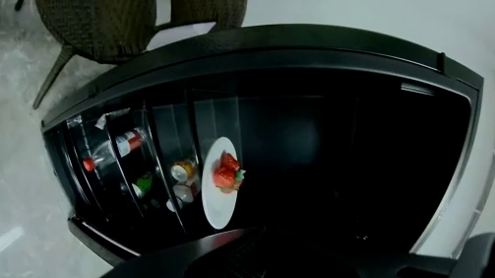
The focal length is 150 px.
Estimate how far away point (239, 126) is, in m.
0.396
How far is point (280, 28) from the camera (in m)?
0.090
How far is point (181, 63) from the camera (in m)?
0.105
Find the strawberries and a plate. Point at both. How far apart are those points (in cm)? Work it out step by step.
Strawberries: pixel (227, 173), depth ≈ 22.7 cm
Plate: pixel (216, 205), depth ≈ 22.1 cm
Gap in the image plane ≈ 5.4 cm
Depth gap = 22.7 − 22.1 = 0.6 cm
Distance = √(gap in the image plane² + depth gap²) = √(5.4² + 0.6²) = 5.4 cm
